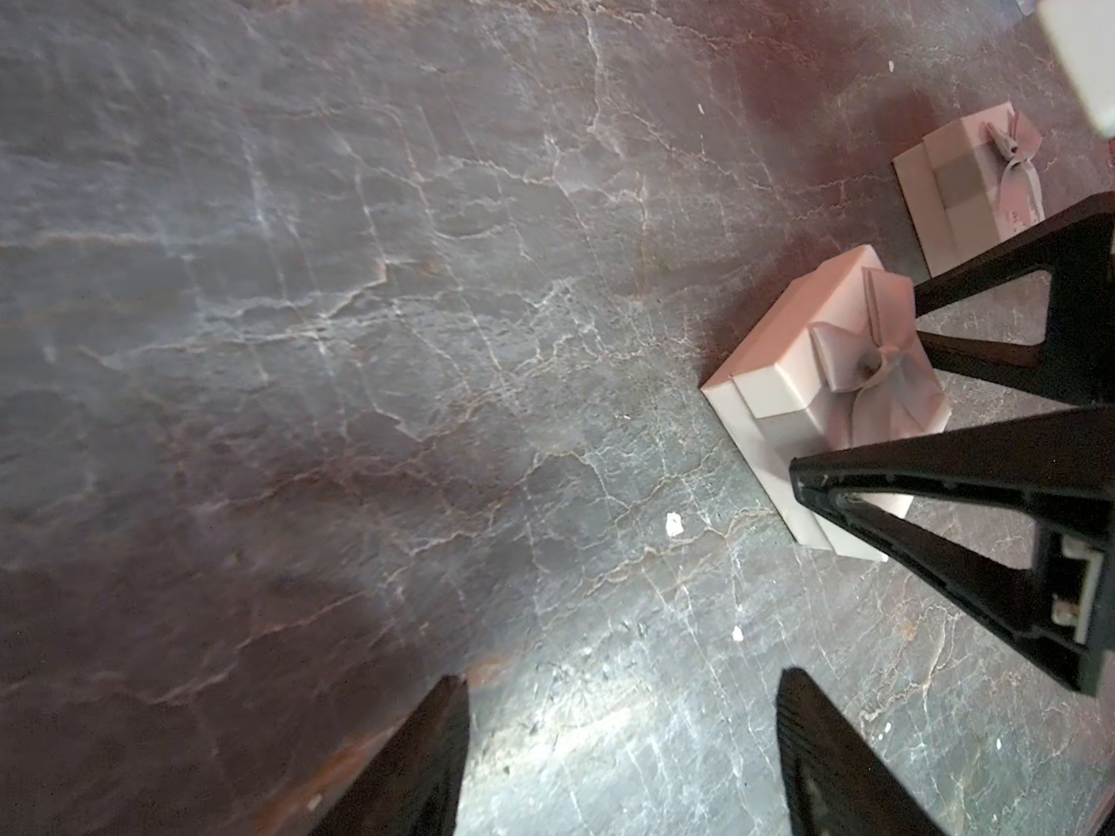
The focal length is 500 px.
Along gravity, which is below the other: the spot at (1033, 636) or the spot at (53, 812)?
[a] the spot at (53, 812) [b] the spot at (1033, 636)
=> a
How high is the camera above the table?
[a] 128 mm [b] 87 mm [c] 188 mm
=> a
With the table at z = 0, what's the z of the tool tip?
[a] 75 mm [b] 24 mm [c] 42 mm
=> c
